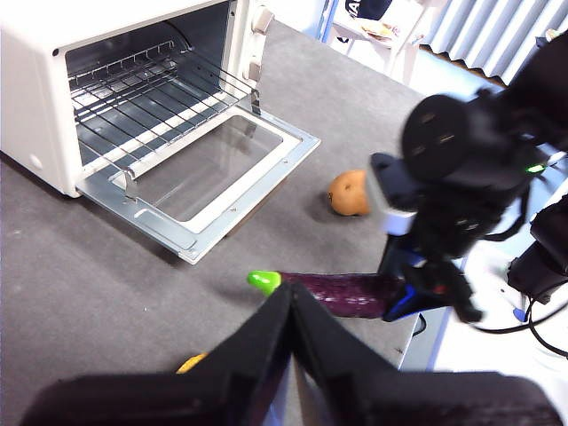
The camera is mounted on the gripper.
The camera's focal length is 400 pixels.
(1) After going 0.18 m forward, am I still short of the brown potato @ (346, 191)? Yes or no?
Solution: Yes
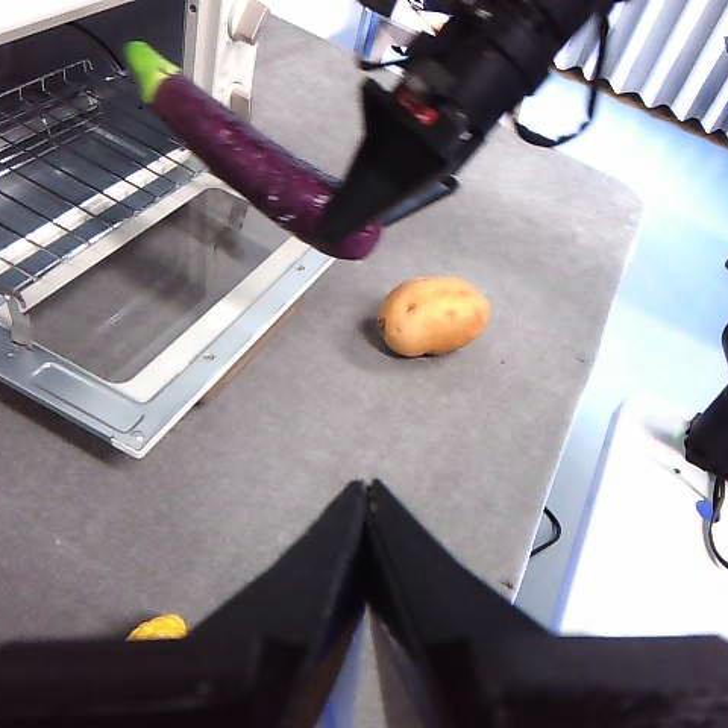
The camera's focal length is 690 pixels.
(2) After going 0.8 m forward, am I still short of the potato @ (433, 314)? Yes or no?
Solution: No
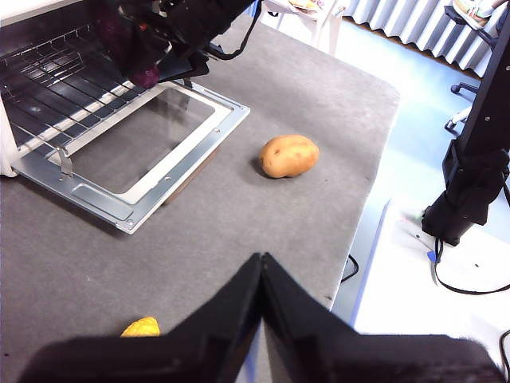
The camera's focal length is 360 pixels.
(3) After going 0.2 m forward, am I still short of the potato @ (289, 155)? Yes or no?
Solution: Yes
